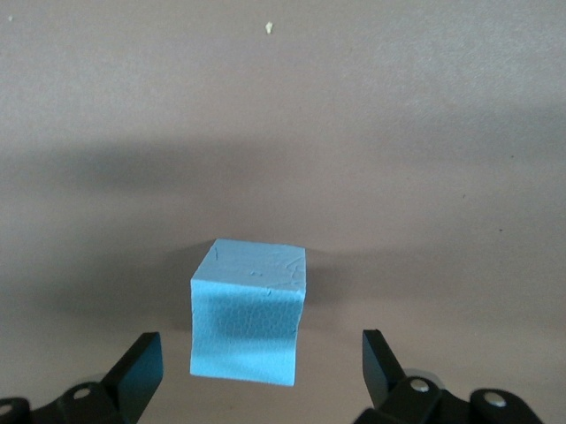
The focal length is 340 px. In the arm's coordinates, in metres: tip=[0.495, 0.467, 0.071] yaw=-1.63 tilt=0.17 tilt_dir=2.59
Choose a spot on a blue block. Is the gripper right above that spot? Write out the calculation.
Blue block: pixel (248, 286)
Going straight down, the gripper lands at: (265, 327)
Offset right in the picture ≈ -0.007 m
Offset up in the picture ≈ 0.022 m
Picture right, in the arm's axes = (cos(yaw), sin(yaw)) = (cos(-1.63), sin(-1.63)) = (-0.059, -0.998)
Picture up, in the arm's axes = (-sin(yaw), cos(yaw)) = (0.998, -0.059)
Move = offset right × picture right + offset up × picture up = -0.007 × (-0.059, -0.998) + 0.022 × (0.998, -0.059) = (0.022, 0.006) m
Target = tip + move = (0.495, 0.467) + (0.022, 0.006) = (0.517, 0.473) m
Distance to move = √(0.022² + 0.006²) = 0.023 m
Lined up (within 0.02 m)? 0.023 ≥ 0.02, so no
